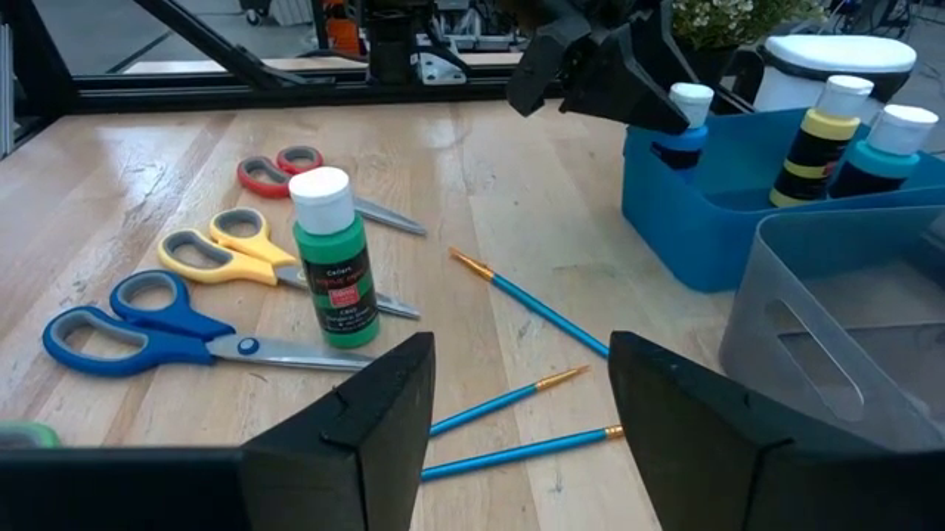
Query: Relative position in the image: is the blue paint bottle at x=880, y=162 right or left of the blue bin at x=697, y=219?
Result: right
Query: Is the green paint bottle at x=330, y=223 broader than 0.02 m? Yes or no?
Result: yes
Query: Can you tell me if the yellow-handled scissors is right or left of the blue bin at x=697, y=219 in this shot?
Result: left
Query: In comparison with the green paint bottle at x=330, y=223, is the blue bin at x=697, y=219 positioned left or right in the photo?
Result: right
